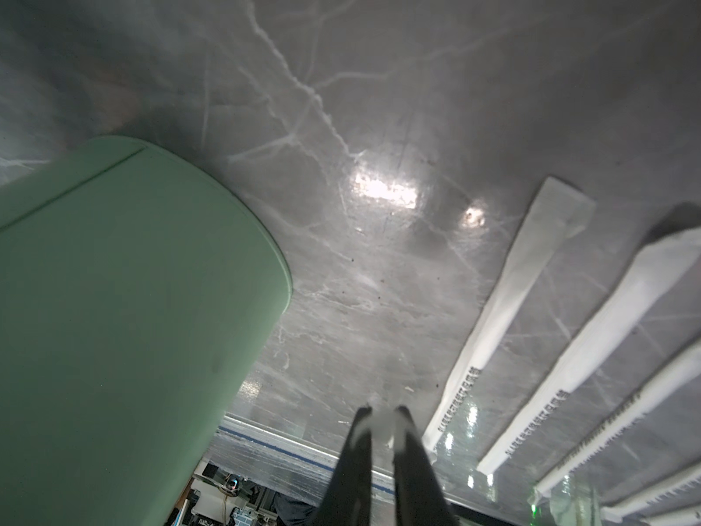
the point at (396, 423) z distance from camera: 8.3 cm.
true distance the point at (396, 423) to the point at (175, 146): 10.9 cm.
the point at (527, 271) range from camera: 9.2 cm.
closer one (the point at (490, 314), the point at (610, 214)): The point at (610, 214).
